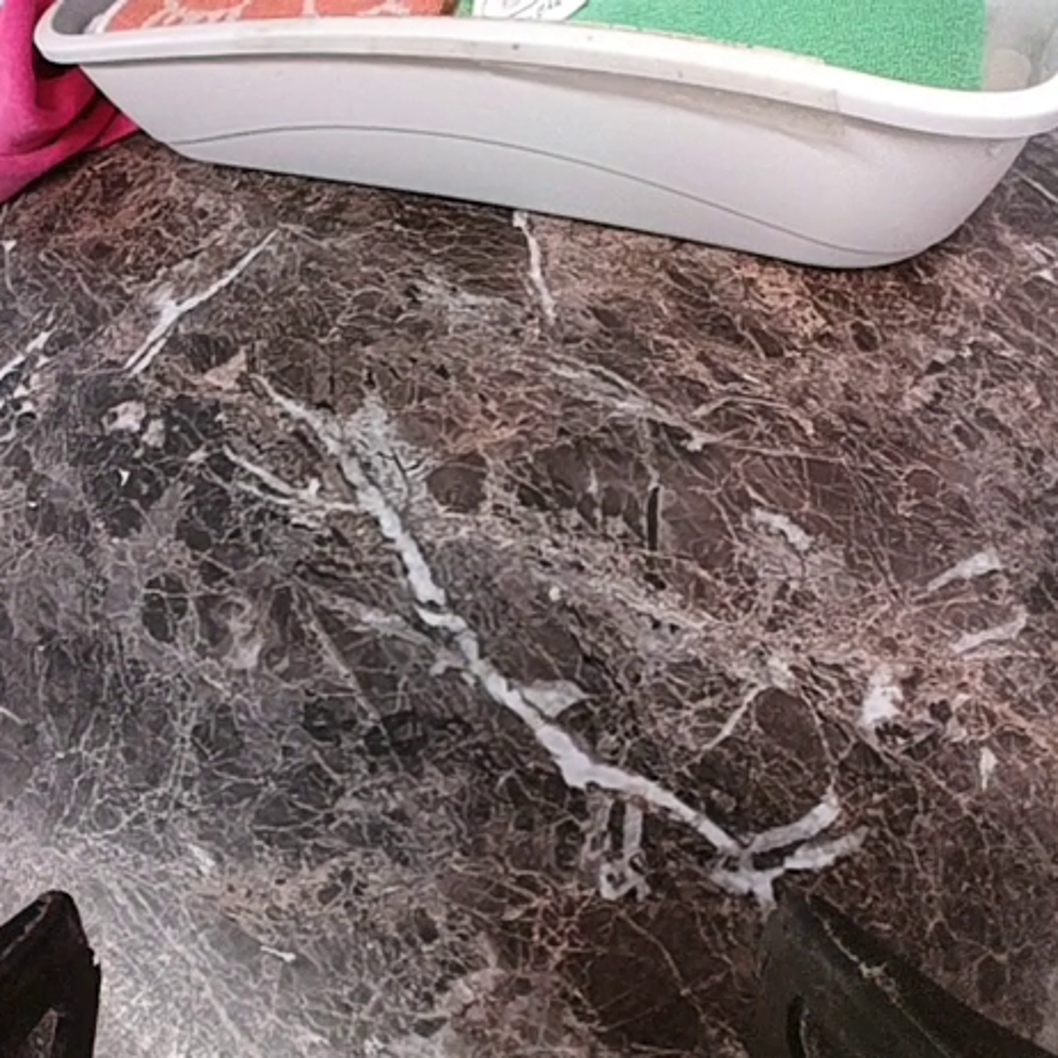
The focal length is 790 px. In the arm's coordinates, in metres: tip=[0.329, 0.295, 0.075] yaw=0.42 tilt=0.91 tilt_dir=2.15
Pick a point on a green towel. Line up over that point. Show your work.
Green towel: pixel (905, 40)
Spot straight below the gripper: (489, 931)
Gap right in the picture ≈ 0.120 m
Gap up in the picture ≈ 0.175 m
Picture right, in the arm's axes = (cos(yaw), sin(yaw)) = (cos(0.42), sin(0.42)) = (0.913, 0.408)
Picture up, in the arm's axes = (-sin(yaw), cos(yaw)) = (-0.408, 0.913)
Move = gap right * picture right + gap up * picture up = 0.120 * (0.913, 0.408) + 0.175 * (-0.408, 0.913) = (0.038, 0.209) m
New position = tip + move = (0.329, 0.295) + (0.038, 0.209) = (0.367, 0.504) m
Distance to move = sqrt(0.038^2 + 0.209^2) = 0.212 m
Lined up before the move (within 0.02 m)? 0.212 >= 0.02, so no
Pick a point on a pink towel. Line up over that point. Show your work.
Pink towel: pixel (14, 115)
Spot straight below the gripper: (489, 931)
Gap right in the picture ≈ -0.175 m
Gap up in the picture ≈ 0.278 m
Picture right, in the arm's axes = (cos(yaw), sin(yaw)) = (cos(0.42), sin(0.42)) = (0.913, 0.408)
Picture up, in the arm's axes = (-sin(yaw), cos(yaw)) = (-0.408, 0.913)
Move = gap right * picture right + gap up * picture up = -0.175 * (0.913, 0.408) + 0.278 * (-0.408, 0.913) = (-0.273, 0.182) m
New position = tip + move = (0.329, 0.295) + (-0.273, 0.182) = (0.056, 0.477) m
Distance to move = sqrt((-0.273)^2 + 0.182^2) = 0.328 m
Lined up before the move (within 0.02 m)? 0.328 >= 0.02, so no
